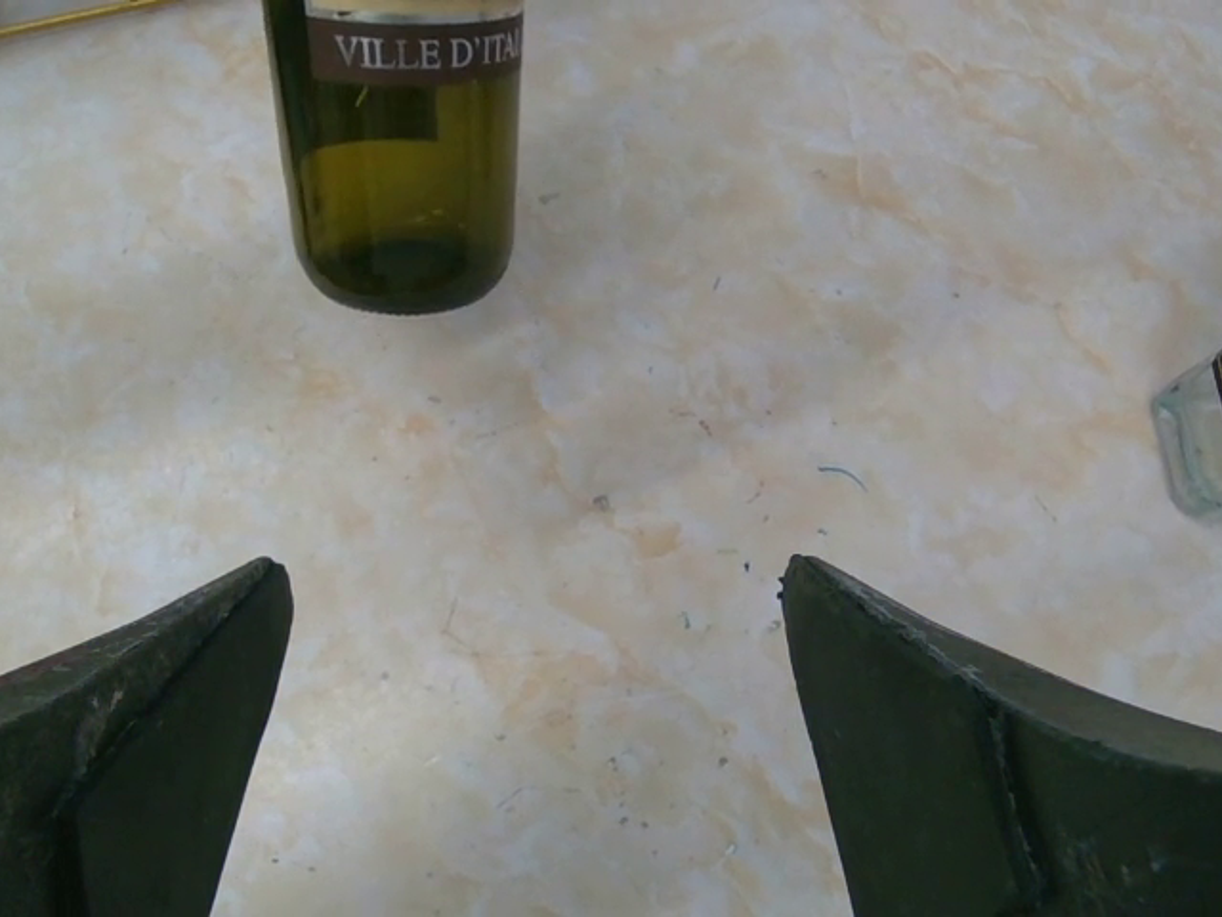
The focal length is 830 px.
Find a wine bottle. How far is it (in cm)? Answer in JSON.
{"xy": [392, 67], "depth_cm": 21.9}
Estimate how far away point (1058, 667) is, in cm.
32.2
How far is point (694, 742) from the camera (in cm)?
31.2
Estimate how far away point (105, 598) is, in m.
0.330
